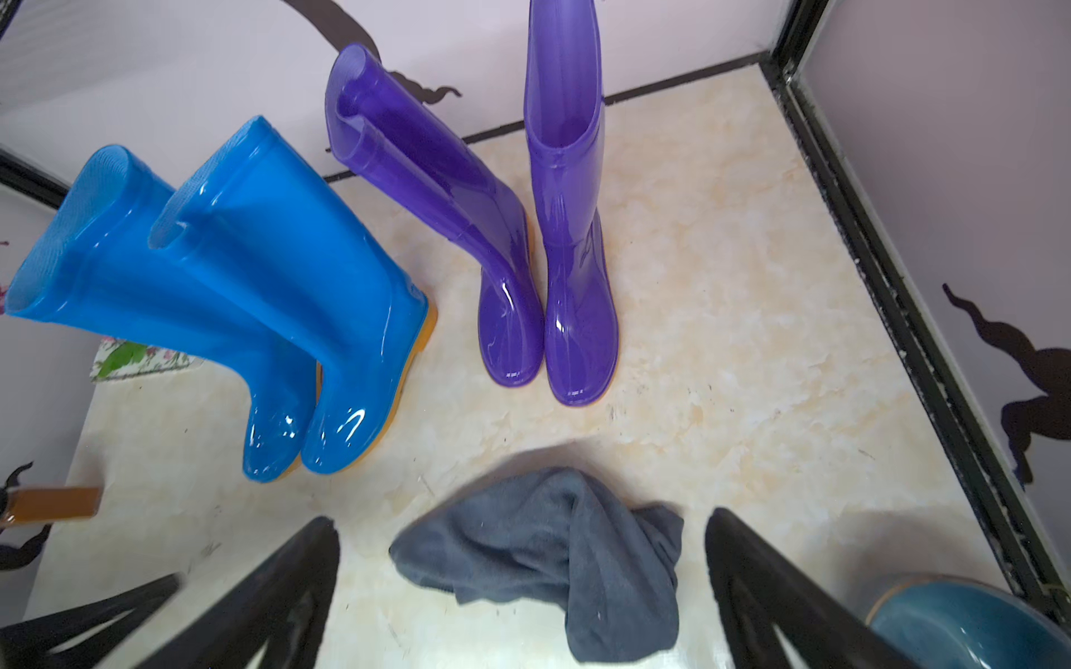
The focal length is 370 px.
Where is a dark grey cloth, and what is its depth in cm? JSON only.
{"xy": [541, 537], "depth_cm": 36.9}
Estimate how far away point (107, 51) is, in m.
0.50
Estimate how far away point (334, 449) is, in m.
0.44
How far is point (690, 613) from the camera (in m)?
0.35
